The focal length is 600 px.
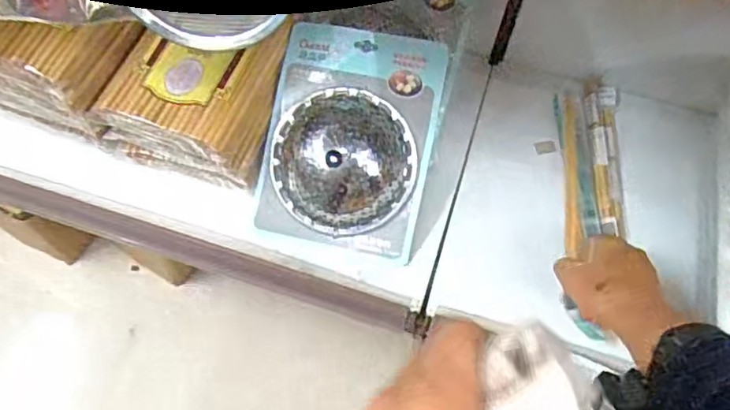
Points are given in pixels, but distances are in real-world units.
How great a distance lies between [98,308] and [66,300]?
4.3 centimetres

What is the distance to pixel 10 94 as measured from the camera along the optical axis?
596 millimetres

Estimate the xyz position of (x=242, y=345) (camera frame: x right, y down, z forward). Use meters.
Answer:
(-0.153, 0.176, 0.750)

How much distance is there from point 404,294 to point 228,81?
10.63 inches

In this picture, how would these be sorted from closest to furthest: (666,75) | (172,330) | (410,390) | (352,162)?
(410,390) < (352,162) < (666,75) < (172,330)

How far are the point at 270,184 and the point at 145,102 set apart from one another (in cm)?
14.3

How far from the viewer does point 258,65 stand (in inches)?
23.69

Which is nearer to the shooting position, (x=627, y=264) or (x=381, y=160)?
(x=627, y=264)

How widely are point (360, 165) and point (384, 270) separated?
0.109 metres

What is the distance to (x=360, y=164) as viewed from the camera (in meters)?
0.580

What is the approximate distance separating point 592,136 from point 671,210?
0.395 ft

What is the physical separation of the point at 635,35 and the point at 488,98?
0.569 feet

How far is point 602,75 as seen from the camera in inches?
27.95

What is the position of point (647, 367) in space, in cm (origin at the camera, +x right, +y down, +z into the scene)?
(20.1, 11.5, 42.7)

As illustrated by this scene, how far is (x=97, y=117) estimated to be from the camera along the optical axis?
1.920ft

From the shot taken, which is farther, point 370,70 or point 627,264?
point 370,70

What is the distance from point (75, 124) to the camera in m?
0.615

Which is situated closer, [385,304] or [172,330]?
[385,304]

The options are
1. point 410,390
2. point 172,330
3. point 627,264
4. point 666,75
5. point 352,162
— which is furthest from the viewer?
point 172,330

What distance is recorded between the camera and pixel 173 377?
73.4 centimetres

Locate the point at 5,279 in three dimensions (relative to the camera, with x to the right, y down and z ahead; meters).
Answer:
(-0.455, 0.094, 0.759)

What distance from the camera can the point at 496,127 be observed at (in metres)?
0.733

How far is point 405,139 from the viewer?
60.1 centimetres
